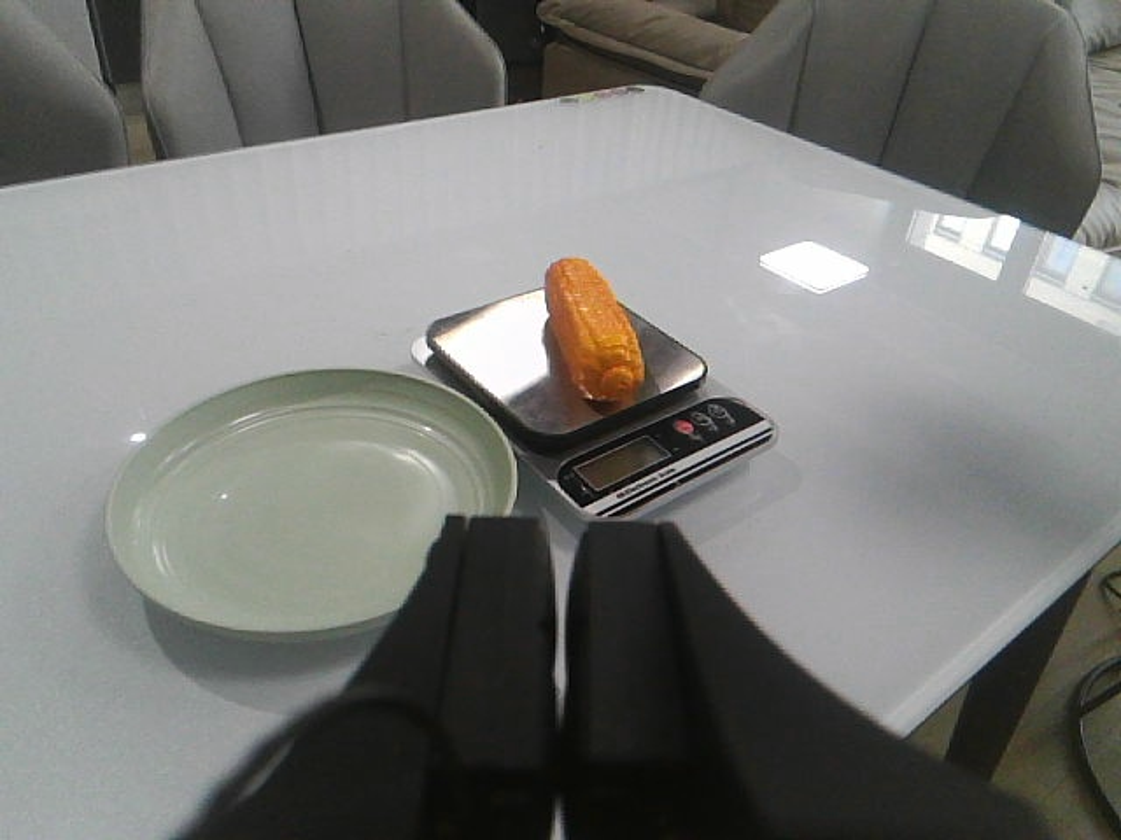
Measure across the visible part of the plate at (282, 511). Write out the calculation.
Real size ~ 19.7 cm
Opposite edges: (109, 502), (512, 502)
Size in the image = 512 - 109 = 403 px
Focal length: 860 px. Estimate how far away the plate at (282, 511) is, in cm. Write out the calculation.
Distance from the camera = focal length * real size / size in the image = 860 * 19.7 / 403 = 42.0 cm
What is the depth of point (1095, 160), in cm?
99.6
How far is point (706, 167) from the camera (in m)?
0.941
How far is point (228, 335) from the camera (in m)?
0.609
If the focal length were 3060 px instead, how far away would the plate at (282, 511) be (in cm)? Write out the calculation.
Distance from the camera = focal length * real size / size in the image = 3060 * 19.7 / 403 = 149.6 cm
